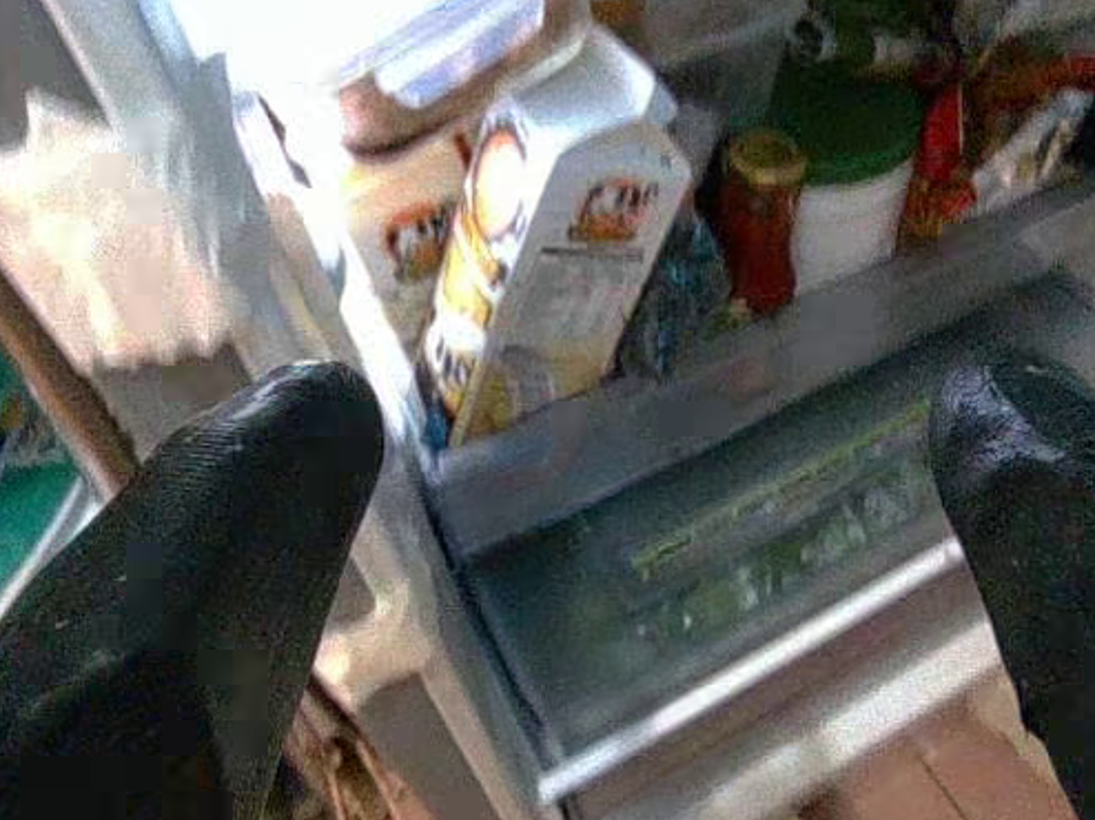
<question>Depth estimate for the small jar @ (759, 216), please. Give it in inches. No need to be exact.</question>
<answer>17 in</answer>
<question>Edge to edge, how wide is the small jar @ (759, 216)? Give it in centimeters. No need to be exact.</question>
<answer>4 cm</answer>
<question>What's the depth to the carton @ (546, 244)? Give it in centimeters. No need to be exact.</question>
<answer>38 cm</answer>
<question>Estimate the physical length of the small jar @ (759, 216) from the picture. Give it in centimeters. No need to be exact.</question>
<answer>9 cm</answer>
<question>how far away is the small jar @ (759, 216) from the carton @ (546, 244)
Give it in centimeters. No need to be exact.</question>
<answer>12 cm</answer>
